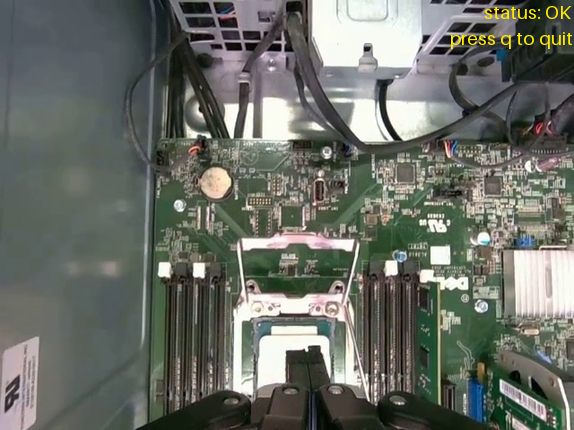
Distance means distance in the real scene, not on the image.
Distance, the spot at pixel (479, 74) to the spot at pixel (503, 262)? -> 134 millimetres
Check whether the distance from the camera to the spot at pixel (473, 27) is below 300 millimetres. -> yes
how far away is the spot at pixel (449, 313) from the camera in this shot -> 227 millimetres
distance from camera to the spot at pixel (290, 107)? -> 248 millimetres
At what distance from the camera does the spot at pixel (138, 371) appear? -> 210 millimetres
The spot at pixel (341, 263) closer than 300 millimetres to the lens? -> yes
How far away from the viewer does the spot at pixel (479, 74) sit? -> 253 millimetres
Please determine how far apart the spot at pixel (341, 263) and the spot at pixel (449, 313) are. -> 77 millimetres
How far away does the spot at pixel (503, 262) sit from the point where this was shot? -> 227 millimetres
